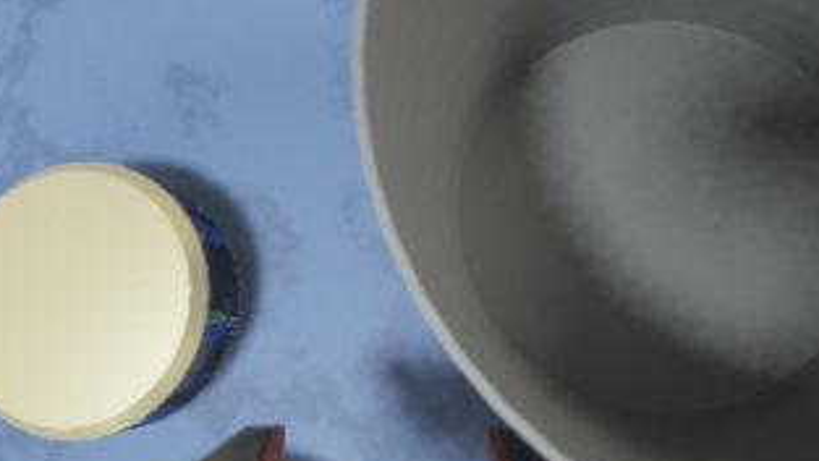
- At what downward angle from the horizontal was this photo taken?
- 79 degrees
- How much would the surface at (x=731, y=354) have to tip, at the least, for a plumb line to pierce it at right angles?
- 0 degrees
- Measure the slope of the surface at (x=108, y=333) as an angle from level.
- 0 degrees
